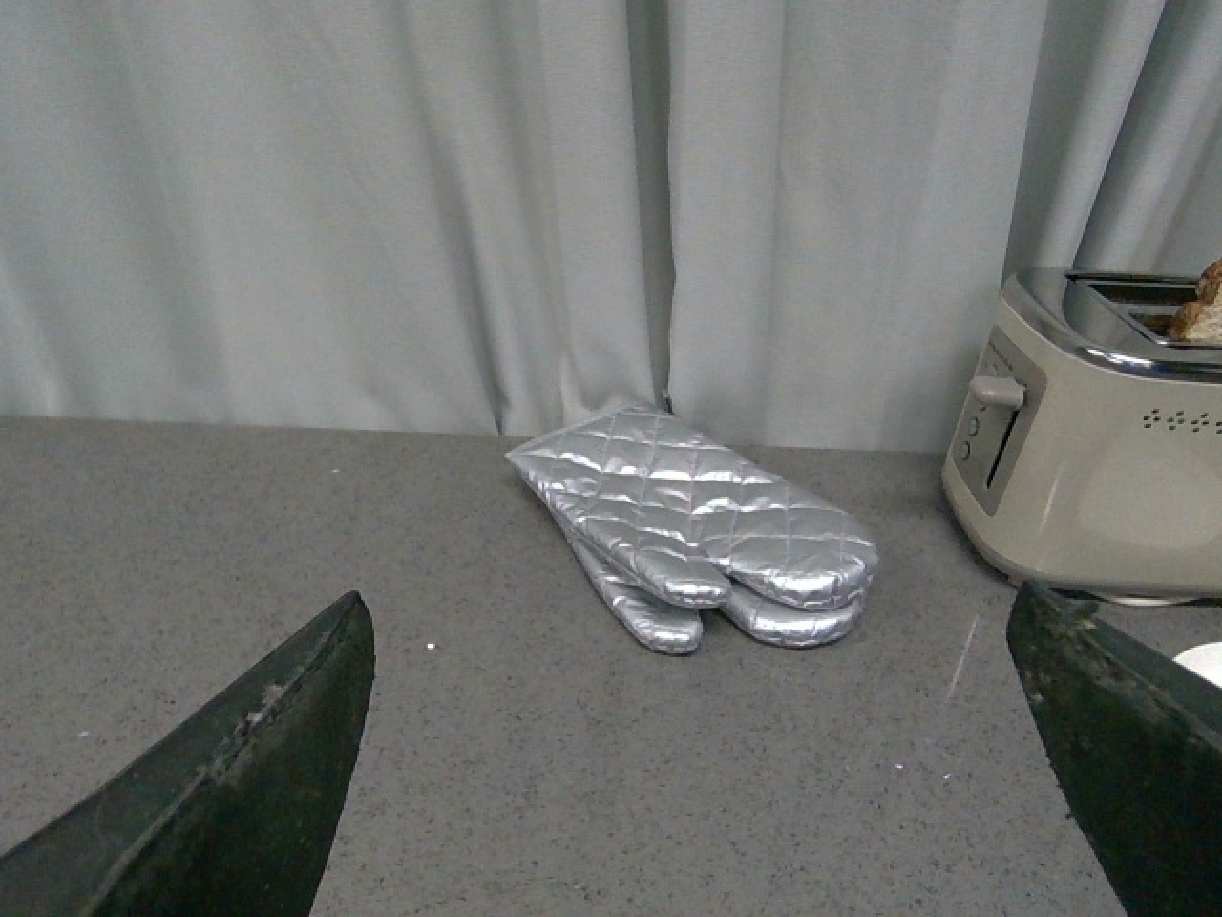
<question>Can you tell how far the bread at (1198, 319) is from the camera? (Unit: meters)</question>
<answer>0.475 m</answer>
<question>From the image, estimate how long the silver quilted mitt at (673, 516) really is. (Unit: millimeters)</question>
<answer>275 mm</answer>
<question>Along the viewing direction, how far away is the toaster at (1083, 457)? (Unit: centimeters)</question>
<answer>46.0 cm</answer>
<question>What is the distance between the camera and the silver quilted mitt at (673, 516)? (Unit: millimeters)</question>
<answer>535 mm</answer>
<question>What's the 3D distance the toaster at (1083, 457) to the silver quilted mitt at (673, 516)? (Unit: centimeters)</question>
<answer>25.8 cm</answer>
